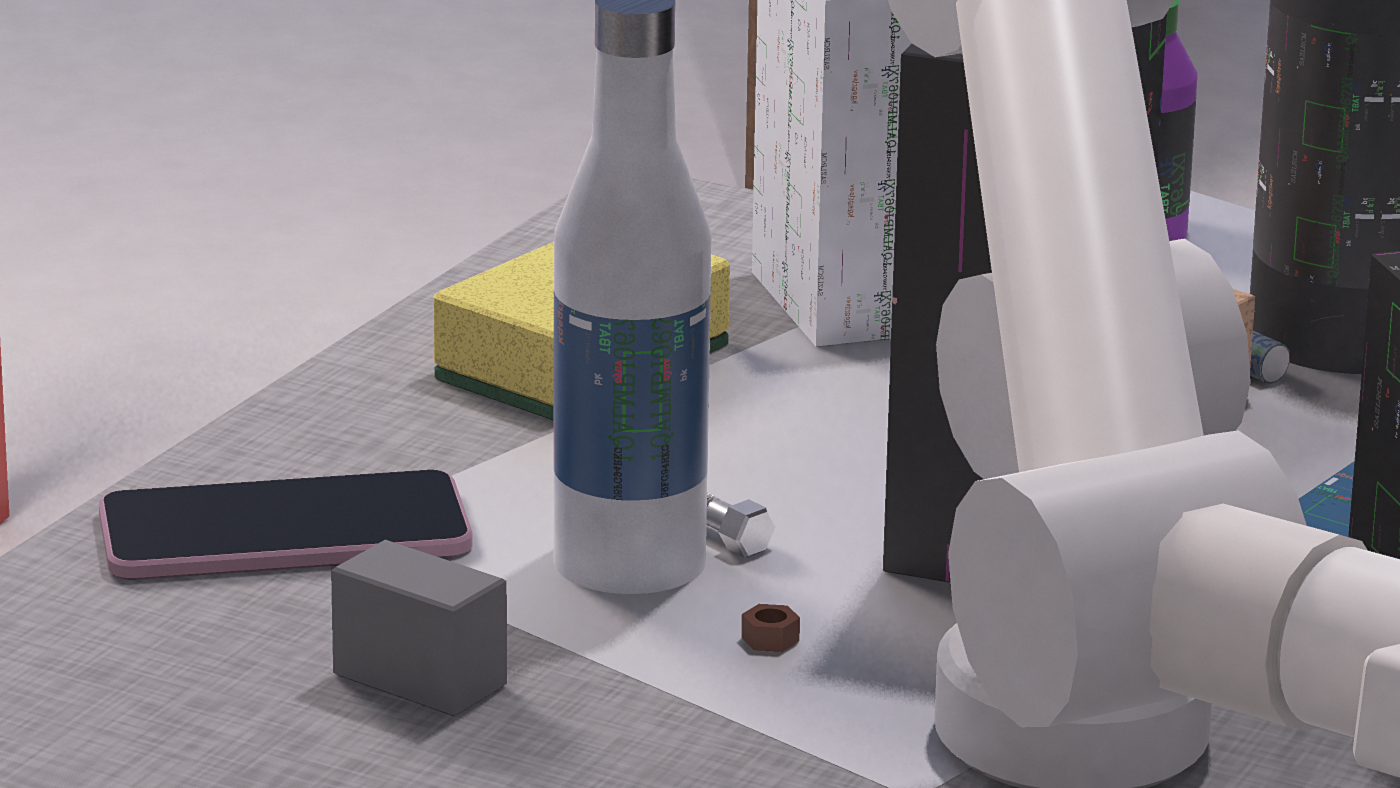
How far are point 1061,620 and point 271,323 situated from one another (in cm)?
234.3

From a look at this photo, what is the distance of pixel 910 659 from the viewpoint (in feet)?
5.463

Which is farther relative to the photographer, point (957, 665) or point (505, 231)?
point (505, 231)

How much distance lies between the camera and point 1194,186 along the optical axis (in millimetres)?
3896

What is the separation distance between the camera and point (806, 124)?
1917 mm

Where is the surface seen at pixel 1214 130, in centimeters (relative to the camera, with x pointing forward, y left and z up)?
(402.8, -46.8, 24.0)

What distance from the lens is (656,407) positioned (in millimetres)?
1683

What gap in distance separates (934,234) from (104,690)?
0.354 metres

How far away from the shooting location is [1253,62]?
13.784 ft

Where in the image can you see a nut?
(770, 627)

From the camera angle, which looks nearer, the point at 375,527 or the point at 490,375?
the point at 375,527

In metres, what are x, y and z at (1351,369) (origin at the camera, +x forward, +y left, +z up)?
(1.920, -0.283, 0.011)

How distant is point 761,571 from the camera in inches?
68.21

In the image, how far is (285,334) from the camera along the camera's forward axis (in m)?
3.559

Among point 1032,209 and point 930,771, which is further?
point 930,771

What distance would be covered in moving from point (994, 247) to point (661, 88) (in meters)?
0.262

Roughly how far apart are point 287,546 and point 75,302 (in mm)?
1923

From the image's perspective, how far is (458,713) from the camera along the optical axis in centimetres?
161.9

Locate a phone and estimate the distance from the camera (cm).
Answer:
(279, 523), 174.7 cm
